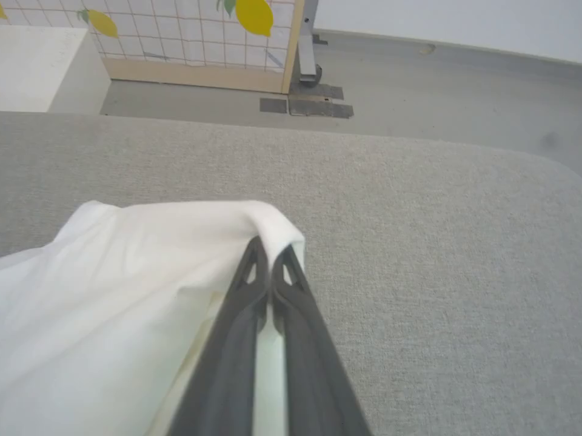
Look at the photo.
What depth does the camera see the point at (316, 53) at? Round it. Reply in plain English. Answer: The distance from the camera to the point at (316, 53) is 0.93 m.
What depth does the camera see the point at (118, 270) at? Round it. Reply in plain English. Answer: The distance from the camera to the point at (118, 270) is 0.16 m.
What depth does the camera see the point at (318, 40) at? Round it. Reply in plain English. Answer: The distance from the camera to the point at (318, 40) is 0.93 m.
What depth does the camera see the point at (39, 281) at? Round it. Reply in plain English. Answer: The distance from the camera to the point at (39, 281) is 0.16 m.
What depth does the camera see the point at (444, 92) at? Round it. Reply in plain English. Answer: The distance from the camera to the point at (444, 92) is 0.94 m.
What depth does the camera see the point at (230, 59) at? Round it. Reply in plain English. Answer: The distance from the camera to the point at (230, 59) is 0.72 m.
